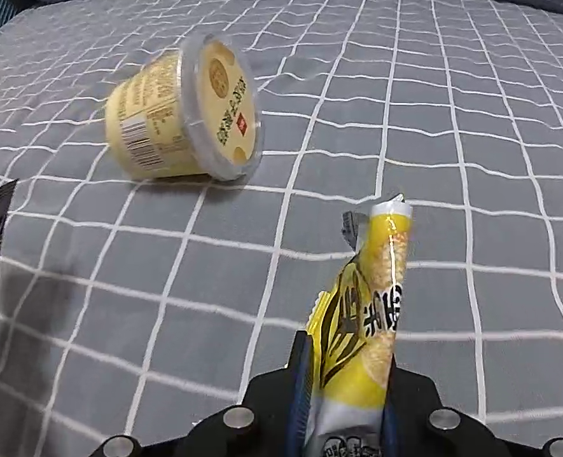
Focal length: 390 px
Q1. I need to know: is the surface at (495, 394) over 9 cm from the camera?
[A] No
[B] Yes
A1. [B]

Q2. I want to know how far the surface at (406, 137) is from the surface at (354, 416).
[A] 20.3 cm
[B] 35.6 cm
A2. [A]

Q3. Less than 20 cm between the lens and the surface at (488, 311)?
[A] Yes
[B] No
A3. [A]

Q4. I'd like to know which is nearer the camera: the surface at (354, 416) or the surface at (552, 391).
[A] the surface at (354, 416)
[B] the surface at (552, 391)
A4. [A]

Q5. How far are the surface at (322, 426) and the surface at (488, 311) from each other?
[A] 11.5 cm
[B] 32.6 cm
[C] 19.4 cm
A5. [A]

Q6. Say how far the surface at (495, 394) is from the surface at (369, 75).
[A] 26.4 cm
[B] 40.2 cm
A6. [A]

